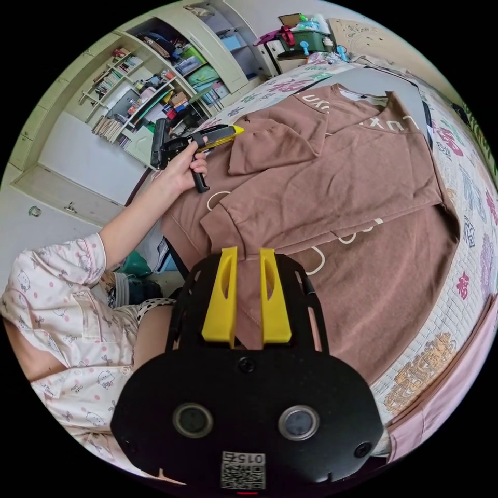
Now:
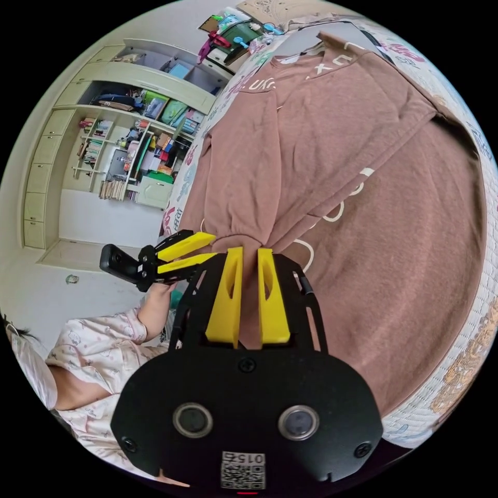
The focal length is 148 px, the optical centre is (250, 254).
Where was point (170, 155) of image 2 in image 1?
[178, 116]
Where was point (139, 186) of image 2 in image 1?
[134, 134]
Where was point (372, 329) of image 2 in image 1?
[353, 324]
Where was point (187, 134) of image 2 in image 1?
[203, 103]
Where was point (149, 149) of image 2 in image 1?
[161, 101]
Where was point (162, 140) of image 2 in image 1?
[178, 98]
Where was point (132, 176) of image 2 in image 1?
[132, 121]
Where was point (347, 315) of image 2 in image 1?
[339, 310]
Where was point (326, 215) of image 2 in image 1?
[341, 237]
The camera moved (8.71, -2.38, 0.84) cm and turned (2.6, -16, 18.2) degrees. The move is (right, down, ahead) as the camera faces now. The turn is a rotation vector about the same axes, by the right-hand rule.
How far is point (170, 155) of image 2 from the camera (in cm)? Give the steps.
Same point in image 1: (178, 116)
Lens distortion: too large to triangulate
Estimated depth ≈ 201.3 cm
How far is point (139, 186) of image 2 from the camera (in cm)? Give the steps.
Same point in image 1: (134, 134)
Lens distortion: too large to triangulate
Estimated depth ≈ 174.8 cm
